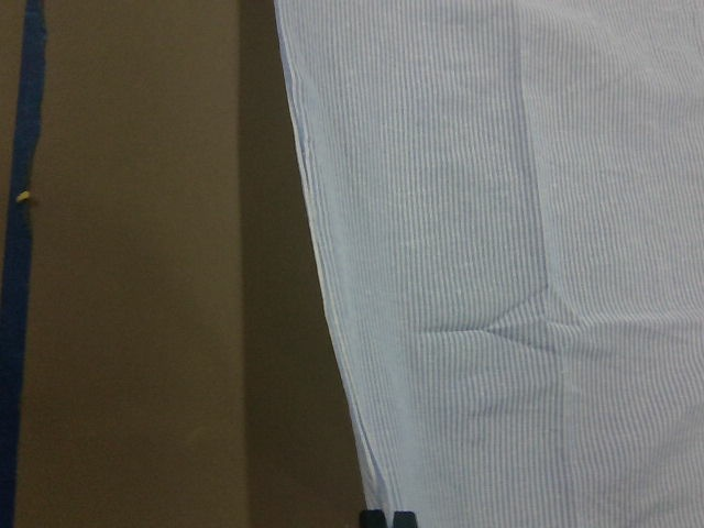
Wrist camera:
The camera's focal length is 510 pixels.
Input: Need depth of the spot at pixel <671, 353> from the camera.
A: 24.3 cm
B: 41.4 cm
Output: A
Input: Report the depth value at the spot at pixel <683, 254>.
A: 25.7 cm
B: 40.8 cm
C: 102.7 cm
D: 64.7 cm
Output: A
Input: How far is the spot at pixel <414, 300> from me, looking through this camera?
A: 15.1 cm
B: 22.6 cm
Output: B
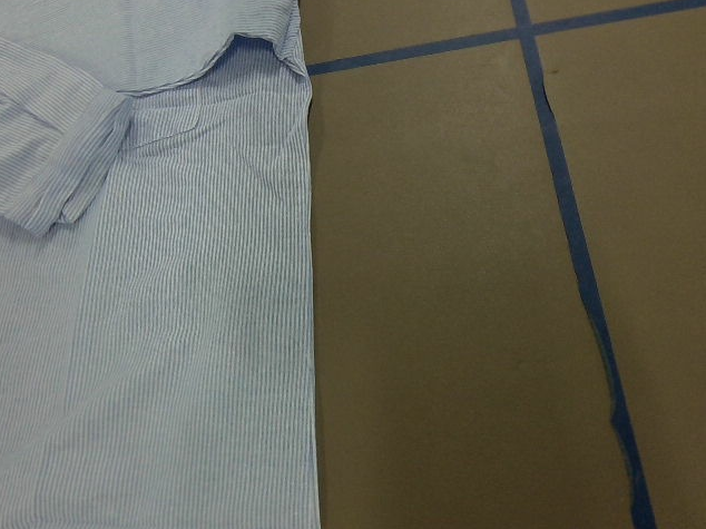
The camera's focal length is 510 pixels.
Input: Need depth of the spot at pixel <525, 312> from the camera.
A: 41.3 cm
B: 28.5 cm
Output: B
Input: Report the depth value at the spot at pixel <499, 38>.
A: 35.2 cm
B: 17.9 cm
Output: A
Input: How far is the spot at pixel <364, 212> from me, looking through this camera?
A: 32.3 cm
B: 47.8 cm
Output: A
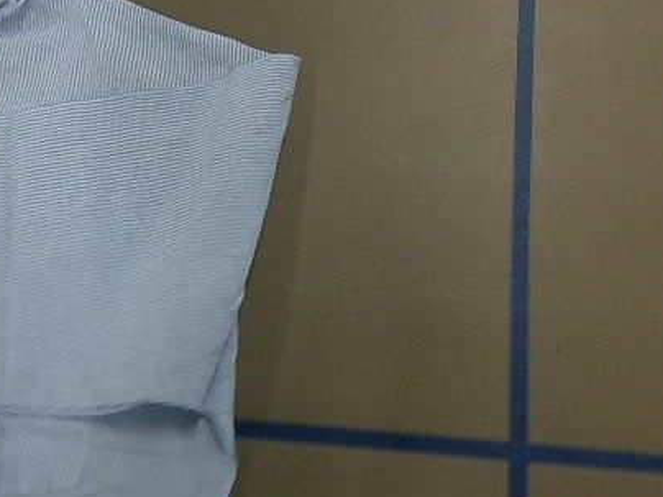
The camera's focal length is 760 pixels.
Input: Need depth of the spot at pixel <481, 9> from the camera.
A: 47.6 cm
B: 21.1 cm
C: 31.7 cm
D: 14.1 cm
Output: A
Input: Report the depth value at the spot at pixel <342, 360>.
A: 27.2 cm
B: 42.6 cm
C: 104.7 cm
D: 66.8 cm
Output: B
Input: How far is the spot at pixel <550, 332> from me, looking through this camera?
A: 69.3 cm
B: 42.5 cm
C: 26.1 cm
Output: B
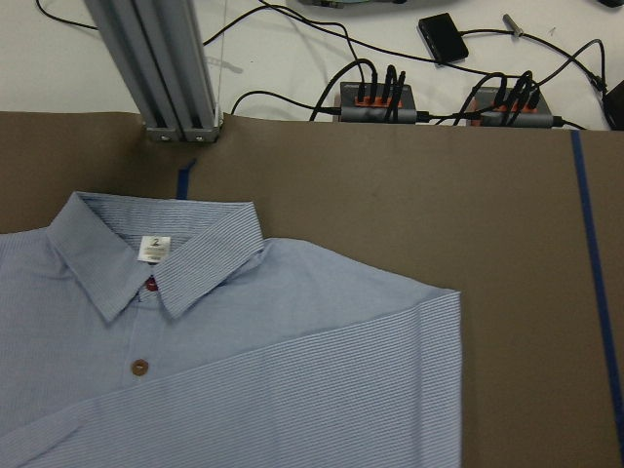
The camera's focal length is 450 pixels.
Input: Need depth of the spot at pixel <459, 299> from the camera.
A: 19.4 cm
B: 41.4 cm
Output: B
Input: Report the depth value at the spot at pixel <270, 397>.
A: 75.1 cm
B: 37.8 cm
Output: B
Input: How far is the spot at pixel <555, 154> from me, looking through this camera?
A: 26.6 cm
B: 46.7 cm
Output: B
